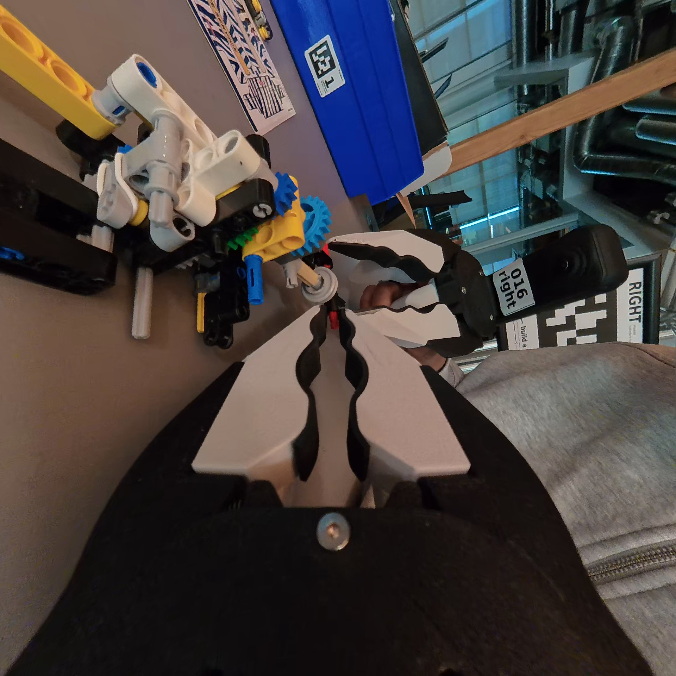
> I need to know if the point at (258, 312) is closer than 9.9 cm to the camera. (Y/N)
N
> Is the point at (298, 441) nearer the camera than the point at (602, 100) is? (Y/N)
Y
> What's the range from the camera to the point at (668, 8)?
244.1 cm
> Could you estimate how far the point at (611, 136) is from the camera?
291.4 cm
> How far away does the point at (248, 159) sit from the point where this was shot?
7.4 cm
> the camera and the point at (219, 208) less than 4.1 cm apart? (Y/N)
N
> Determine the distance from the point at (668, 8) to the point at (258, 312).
463.9 cm
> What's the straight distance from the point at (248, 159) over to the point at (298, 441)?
7.4 cm
